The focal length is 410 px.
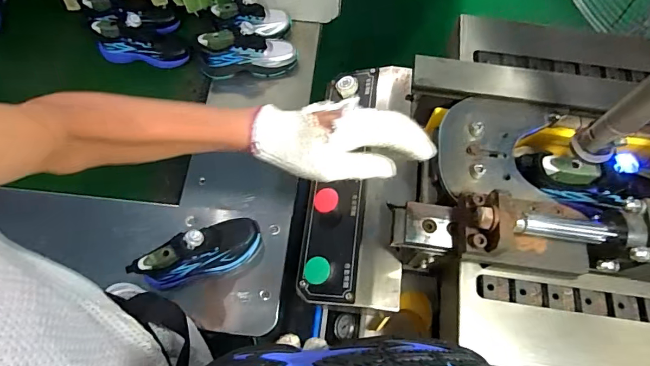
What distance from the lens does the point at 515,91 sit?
1.959ft

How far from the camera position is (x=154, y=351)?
0.483 m

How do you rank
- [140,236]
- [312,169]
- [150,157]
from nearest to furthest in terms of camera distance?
[312,169] < [150,157] < [140,236]

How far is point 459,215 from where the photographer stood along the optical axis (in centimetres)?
49.5

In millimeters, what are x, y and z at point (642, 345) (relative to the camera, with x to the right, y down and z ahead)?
(367, 188, 476)

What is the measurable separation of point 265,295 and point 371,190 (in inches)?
12.25

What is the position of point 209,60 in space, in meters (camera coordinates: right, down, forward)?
(-0.263, -0.278, 0.935)

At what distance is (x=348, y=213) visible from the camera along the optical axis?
2.100 ft

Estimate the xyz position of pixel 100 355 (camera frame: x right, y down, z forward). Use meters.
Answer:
(-0.209, 0.161, 0.383)

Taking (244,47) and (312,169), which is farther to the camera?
(244,47)

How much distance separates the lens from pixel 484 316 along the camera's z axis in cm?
49.5

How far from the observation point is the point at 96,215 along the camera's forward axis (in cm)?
83.2

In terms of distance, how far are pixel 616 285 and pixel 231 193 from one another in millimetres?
665

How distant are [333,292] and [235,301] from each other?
274 mm

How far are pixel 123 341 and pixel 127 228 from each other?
0.433 metres

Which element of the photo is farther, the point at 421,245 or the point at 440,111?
the point at 440,111

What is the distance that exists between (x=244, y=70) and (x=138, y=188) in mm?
356

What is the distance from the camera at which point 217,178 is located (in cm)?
87.3

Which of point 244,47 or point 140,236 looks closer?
point 140,236

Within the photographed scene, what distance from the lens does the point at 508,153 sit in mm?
569

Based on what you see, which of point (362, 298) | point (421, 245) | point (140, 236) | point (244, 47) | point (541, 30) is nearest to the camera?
point (421, 245)

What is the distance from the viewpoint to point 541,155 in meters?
0.579

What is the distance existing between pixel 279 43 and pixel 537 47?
0.549m
